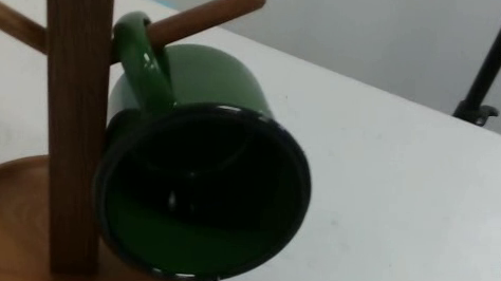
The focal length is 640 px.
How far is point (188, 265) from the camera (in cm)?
28.3
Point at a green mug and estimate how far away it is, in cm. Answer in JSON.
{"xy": [203, 181], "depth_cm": 32.9}
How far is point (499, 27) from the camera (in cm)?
85.8
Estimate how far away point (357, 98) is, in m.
0.538
